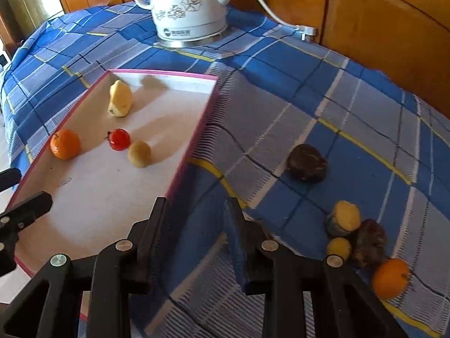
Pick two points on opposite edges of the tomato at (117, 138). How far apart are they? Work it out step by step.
Actual size ≈ 2.6 cm
Edges: (114, 129), (122, 150)
Apparent size = sqrt((122 - 114)^2 + (150 - 129)^2) = 22 px
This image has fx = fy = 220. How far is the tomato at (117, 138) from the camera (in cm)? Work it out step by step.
Distance = focal length * actual size / apparent size = 220 * 2.6 / 22 = 26.0 cm
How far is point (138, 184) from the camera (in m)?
0.22
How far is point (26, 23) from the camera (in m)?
2.60
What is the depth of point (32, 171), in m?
0.22
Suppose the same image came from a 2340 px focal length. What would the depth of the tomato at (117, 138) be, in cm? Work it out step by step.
Distance = focal length * actual size / apparent size = 2340 * 2.6 / 22 = 276.5 cm
